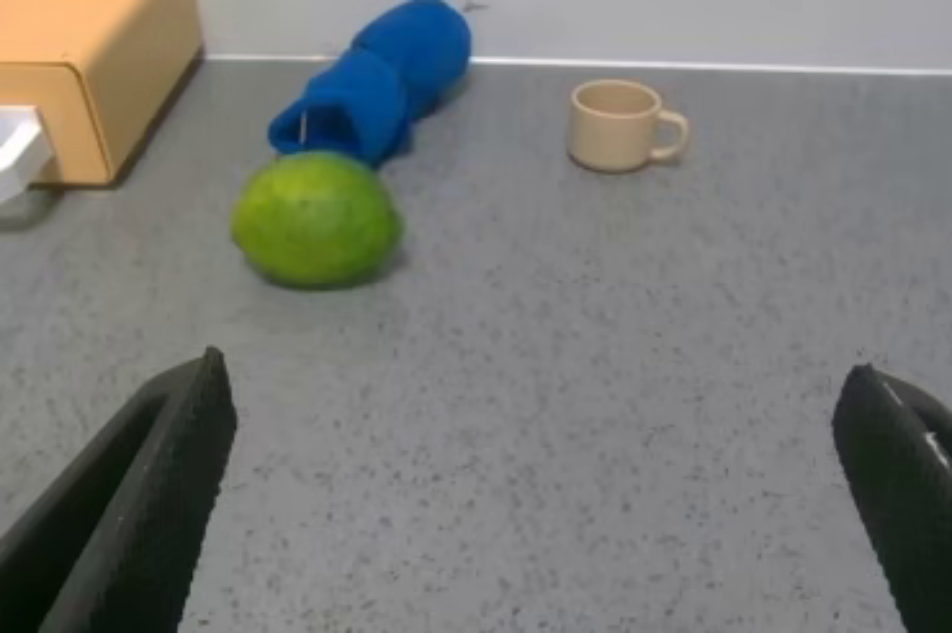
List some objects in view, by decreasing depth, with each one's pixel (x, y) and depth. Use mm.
- beige cup: [613, 122], 501 mm
- green lime: [320, 220], 402 mm

